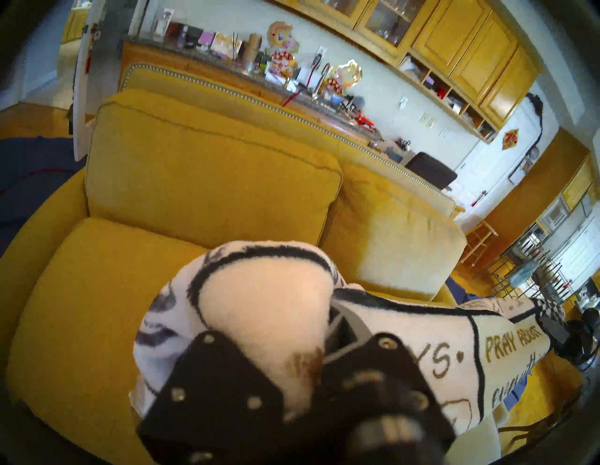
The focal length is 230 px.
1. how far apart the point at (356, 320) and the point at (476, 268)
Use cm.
around 406 cm
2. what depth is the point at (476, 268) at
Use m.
around 3.14 m
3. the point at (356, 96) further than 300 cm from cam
nope
